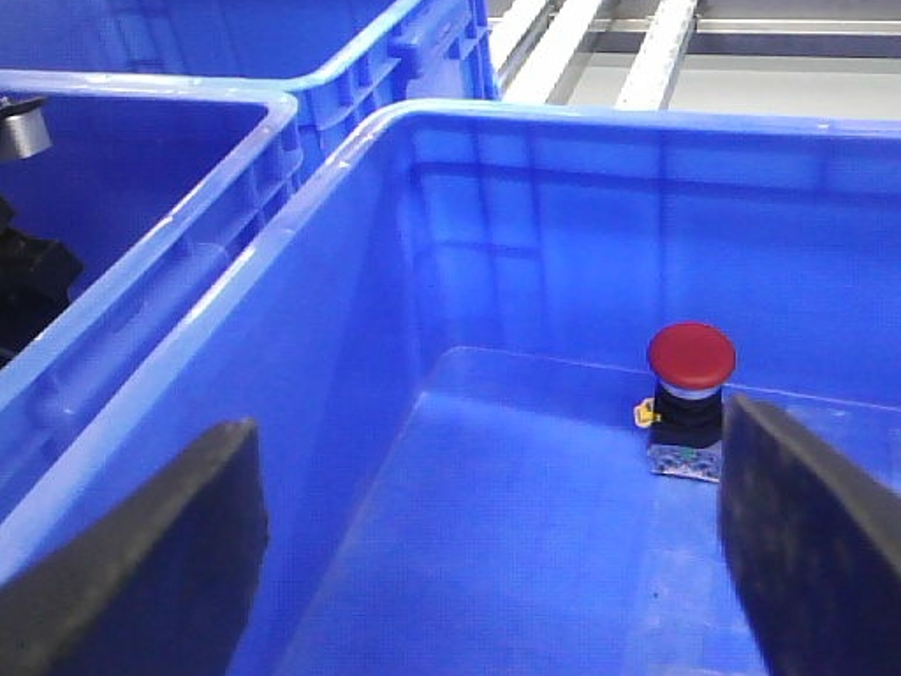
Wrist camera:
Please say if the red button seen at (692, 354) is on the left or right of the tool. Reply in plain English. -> With the gripper as reference, the red button seen at (692, 354) sits to the right.
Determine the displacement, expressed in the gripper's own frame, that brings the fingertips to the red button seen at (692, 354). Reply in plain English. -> In the gripper's frame, the offset from the fingertips to the red button seen at (692, 354) is 9.3 centimetres right, 10.8 centimetres down and 23.4 centimetres forward.
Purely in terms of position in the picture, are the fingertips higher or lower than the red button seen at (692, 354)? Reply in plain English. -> The fingertips are lower in the picture.
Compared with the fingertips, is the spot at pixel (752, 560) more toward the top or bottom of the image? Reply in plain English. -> The spot at pixel (752, 560) is closer to the bottom edge than the fingertips.
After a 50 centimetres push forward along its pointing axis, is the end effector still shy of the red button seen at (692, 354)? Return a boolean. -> false
